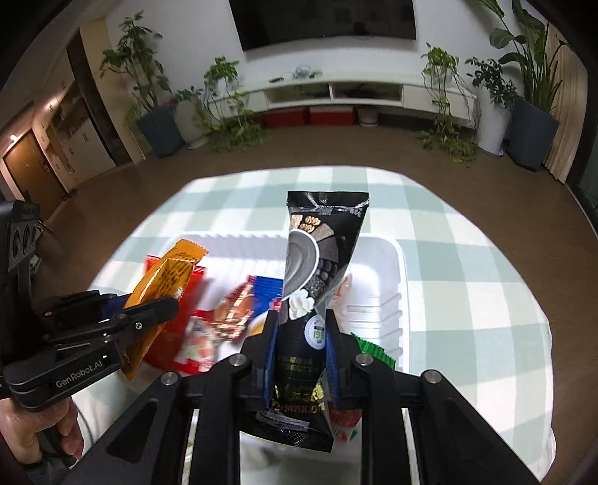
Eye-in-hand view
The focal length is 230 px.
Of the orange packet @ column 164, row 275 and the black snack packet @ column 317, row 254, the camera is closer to the black snack packet.
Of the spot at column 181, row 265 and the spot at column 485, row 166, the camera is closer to the spot at column 181, row 265.
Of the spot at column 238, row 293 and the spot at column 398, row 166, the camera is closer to the spot at column 238, row 293.
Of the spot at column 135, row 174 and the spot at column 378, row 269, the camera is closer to the spot at column 378, row 269.
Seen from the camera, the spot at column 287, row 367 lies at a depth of 8.9 centimetres.
